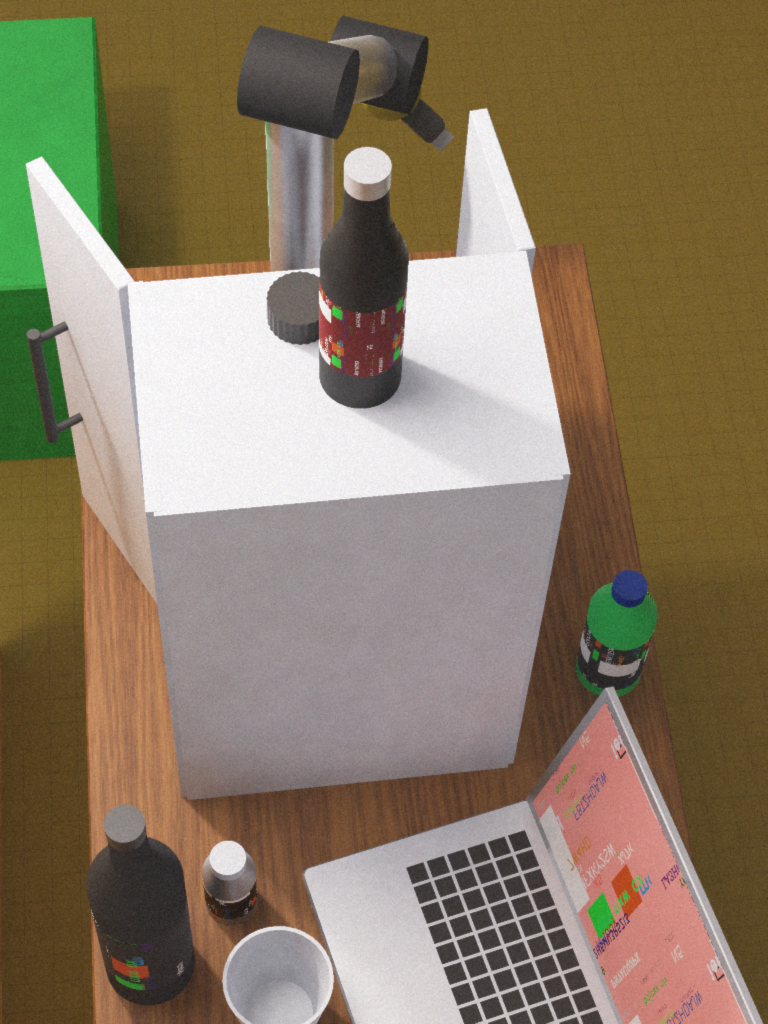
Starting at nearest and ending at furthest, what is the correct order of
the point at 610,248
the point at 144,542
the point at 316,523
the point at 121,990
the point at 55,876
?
the point at 316,523 → the point at 121,990 → the point at 144,542 → the point at 55,876 → the point at 610,248

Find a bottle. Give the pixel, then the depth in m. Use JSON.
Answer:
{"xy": [140, 911], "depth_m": 1.636}

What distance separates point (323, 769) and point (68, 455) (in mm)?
1301

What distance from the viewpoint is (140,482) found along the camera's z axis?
1.821 meters

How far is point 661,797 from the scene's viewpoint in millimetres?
1702

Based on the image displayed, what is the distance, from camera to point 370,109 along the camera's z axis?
2044 millimetres

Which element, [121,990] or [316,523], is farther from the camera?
[121,990]

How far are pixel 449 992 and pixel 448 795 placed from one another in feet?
0.609

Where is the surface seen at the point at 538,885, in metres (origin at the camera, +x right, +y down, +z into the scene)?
(0.134, 0.324, 1.857)

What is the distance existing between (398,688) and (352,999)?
0.270m

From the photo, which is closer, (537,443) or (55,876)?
(537,443)

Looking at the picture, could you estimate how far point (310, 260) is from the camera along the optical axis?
1.868 m

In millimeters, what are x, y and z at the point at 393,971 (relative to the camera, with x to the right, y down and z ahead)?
(8, 390, 1814)

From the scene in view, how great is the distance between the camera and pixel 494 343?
156.8 cm

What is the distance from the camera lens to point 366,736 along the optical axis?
1834 millimetres

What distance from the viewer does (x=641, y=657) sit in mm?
1916

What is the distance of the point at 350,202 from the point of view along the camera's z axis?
53.85 inches

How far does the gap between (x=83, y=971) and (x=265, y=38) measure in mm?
1416
